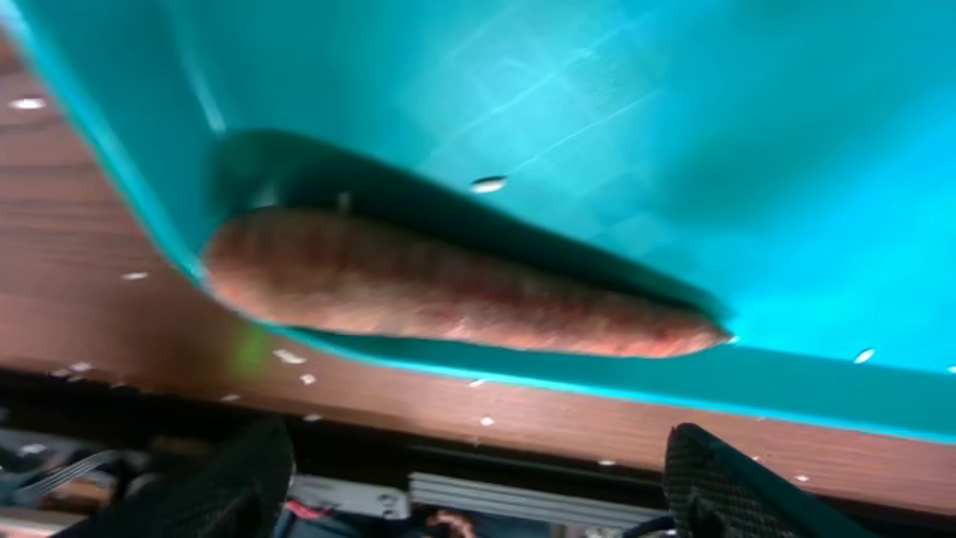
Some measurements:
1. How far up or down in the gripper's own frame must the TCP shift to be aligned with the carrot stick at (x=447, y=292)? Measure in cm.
2.1 up
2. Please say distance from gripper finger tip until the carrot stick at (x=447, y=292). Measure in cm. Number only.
3.2
